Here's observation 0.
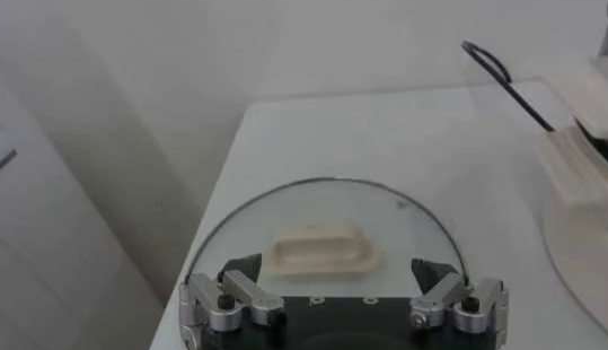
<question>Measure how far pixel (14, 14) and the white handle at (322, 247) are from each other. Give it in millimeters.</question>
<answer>606 millimetres.</answer>
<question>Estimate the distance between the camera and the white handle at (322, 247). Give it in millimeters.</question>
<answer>326 millimetres.</answer>
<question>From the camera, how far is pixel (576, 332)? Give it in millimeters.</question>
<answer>286 millimetres.</answer>
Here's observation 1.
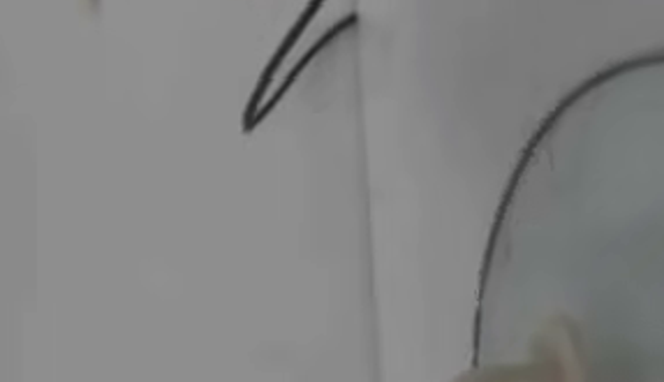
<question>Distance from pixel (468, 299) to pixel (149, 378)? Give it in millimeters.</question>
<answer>281 millimetres.</answer>
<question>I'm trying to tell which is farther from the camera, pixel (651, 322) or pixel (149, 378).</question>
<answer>Pixel (149, 378).</answer>
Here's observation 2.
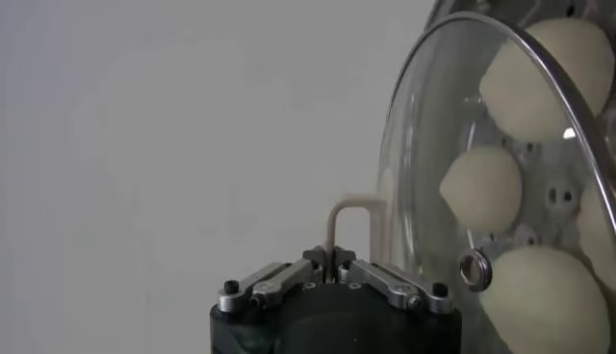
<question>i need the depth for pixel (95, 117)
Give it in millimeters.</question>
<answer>571 millimetres.</answer>
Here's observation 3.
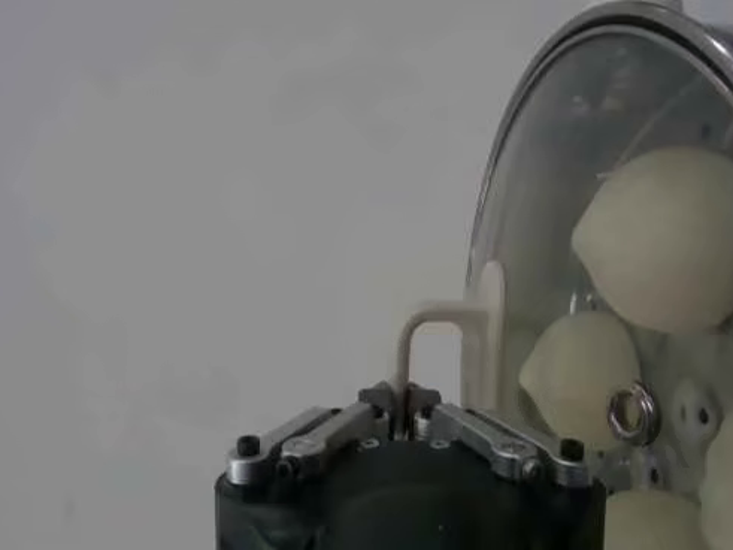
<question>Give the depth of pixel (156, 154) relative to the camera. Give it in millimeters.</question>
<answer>554 millimetres.</answer>
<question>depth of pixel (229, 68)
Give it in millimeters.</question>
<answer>553 millimetres.</answer>
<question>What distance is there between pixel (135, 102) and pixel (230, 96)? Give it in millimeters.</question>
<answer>108 millimetres.</answer>
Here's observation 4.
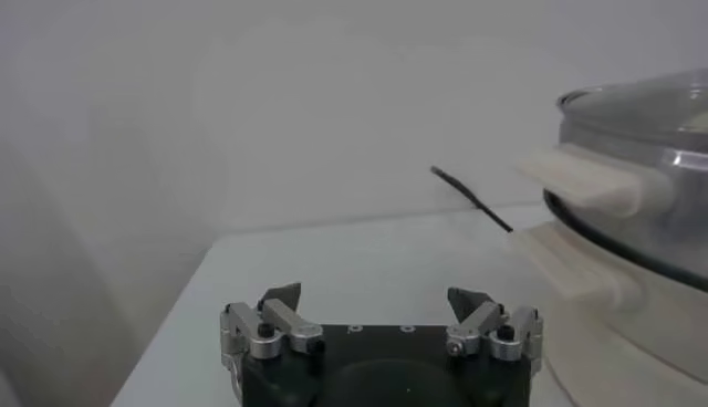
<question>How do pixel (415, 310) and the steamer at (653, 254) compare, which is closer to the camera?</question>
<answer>The steamer at (653, 254).</answer>
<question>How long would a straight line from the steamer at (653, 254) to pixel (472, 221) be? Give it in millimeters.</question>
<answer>389 millimetres.</answer>
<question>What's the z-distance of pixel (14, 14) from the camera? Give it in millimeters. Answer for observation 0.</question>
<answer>577 millimetres.</answer>
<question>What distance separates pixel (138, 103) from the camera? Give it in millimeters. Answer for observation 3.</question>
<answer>552 millimetres.</answer>
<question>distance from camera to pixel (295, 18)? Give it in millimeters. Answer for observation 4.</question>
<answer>484 millimetres.</answer>
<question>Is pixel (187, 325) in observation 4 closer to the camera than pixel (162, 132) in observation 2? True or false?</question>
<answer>True.</answer>
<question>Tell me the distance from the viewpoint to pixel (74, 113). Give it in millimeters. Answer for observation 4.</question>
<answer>502 millimetres.</answer>
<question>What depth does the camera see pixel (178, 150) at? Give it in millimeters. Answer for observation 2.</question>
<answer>569 millimetres.</answer>
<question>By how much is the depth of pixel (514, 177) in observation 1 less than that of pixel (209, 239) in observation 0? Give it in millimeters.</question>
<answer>80 millimetres.</answer>
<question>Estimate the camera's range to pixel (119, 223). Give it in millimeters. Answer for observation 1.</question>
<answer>583 millimetres.</answer>
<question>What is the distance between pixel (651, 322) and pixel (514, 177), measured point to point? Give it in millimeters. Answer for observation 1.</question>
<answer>107 millimetres.</answer>
